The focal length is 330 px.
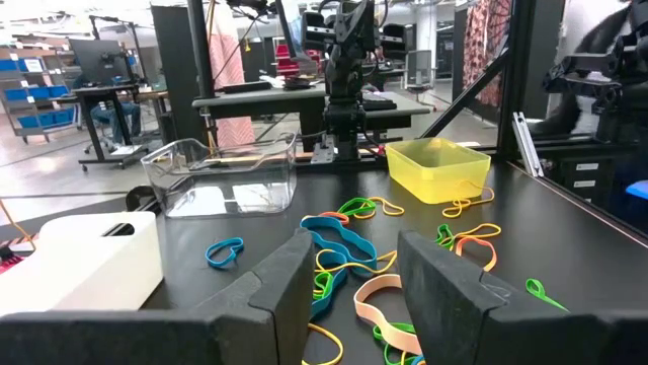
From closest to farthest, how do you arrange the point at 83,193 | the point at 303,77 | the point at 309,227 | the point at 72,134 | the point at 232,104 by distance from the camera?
the point at 309,227 < the point at 232,104 < the point at 303,77 < the point at 83,193 < the point at 72,134

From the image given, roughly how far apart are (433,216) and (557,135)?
519 millimetres

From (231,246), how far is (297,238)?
401mm

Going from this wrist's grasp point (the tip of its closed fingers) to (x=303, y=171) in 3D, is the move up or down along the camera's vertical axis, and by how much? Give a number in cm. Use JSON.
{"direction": "up", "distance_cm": 5.1}

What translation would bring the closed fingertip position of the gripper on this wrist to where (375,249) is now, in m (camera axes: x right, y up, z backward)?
(0.049, -0.060, -0.295)

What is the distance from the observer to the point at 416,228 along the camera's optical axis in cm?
47.4

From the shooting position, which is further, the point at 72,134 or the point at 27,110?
the point at 72,134

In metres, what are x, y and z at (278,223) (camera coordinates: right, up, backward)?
(-0.076, -0.060, -0.523)

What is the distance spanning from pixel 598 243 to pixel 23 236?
3394 millimetres

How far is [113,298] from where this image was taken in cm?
31.3

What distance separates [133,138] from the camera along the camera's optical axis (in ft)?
16.128

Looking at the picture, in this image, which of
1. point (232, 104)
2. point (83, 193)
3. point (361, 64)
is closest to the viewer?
point (361, 64)

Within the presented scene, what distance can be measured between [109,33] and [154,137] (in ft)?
4.910

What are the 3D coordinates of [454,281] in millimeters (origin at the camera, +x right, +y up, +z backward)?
(27, -20, -70)

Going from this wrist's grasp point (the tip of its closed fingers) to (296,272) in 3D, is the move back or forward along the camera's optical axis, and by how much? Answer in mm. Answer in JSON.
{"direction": "back", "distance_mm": 35}

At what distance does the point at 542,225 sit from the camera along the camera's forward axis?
1.487 ft

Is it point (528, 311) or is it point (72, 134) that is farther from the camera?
point (72, 134)

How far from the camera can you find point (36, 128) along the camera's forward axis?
4.842 metres

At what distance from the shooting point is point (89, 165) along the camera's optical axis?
4.325 metres

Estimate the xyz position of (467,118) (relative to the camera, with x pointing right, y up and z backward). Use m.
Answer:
(2.207, 1.062, -5.138)

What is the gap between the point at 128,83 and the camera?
4.017m

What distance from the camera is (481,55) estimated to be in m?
3.991

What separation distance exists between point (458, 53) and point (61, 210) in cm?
492.8

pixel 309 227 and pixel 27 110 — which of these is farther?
pixel 27 110

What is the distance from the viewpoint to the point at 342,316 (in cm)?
32.3

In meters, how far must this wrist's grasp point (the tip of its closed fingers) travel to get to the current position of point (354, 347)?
0.217

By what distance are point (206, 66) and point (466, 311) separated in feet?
3.976
